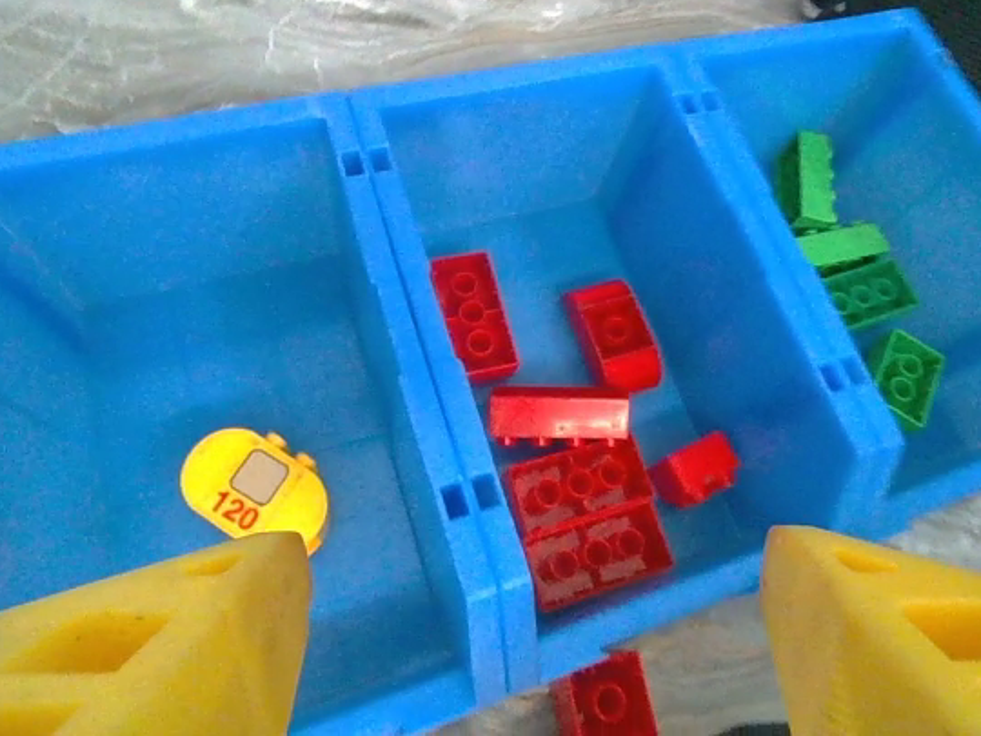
[request] depth of the stray red brick seen at 605,706
No need to be exact.
[reply] 11 in
[request] Based on the wrist camera, what up or down move of the end effector aligns it with the stray red brick seen at 605,706? No need to be exact.
[reply] Down by 8 in
[request] Can you tell me the distance from the gripper's fingers to the blue tray seen at 407,346? No need to be exact.
[reply] 7 in
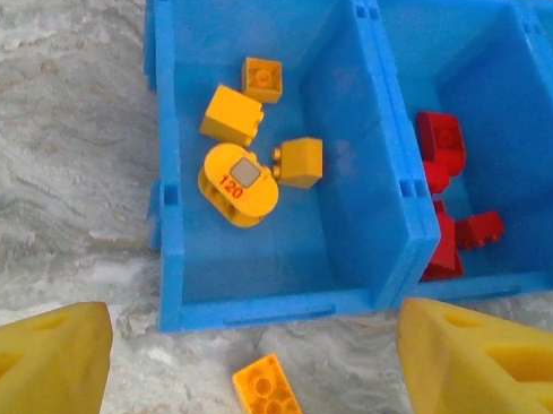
[request] depth of the blue tray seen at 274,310
No need to be exact.
[reply] 11 in
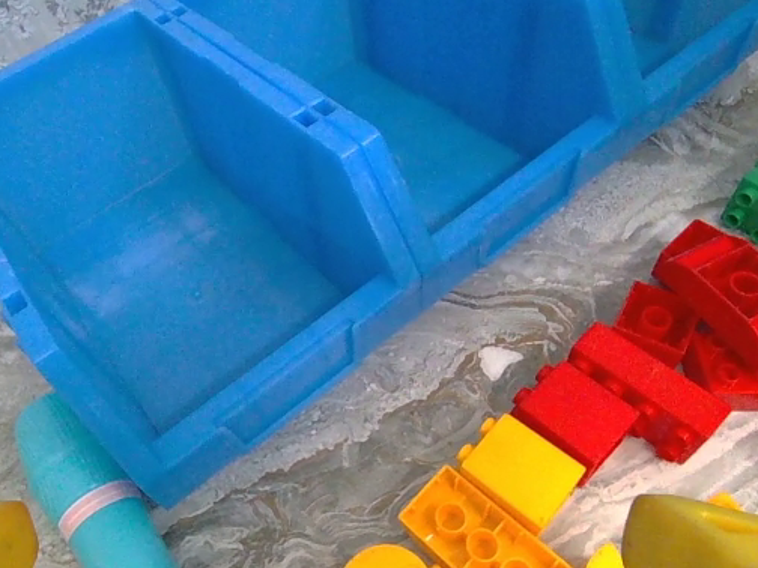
[request] depth of the teal cylinder
No need to be exact.
[reply] 9 in
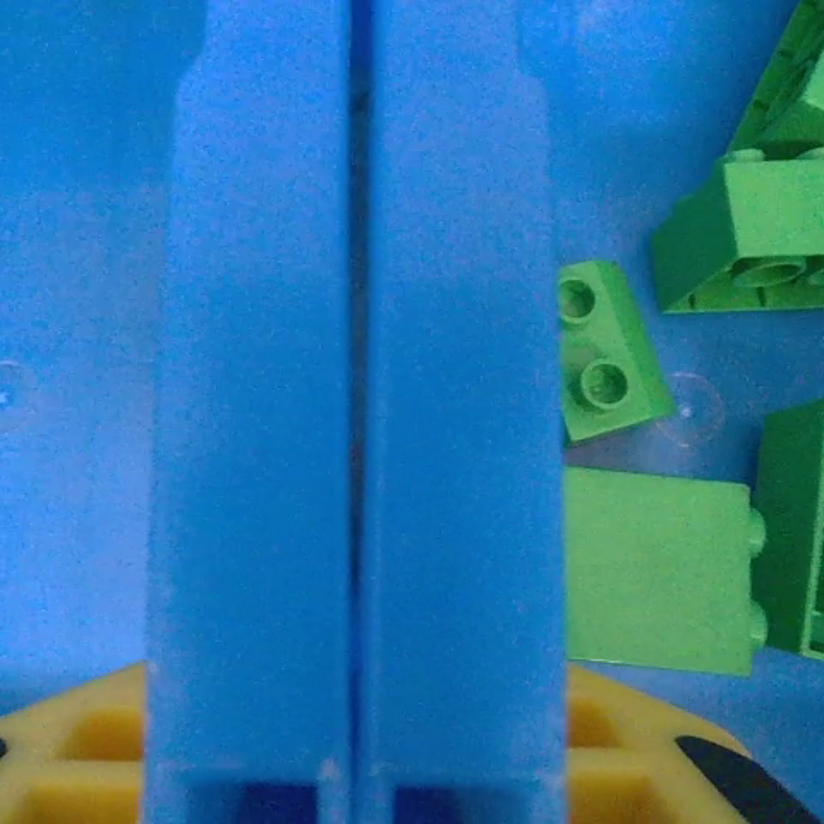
[request] depth of the green legos seen at 648,567
No need to be exact.
[reply] 4 in
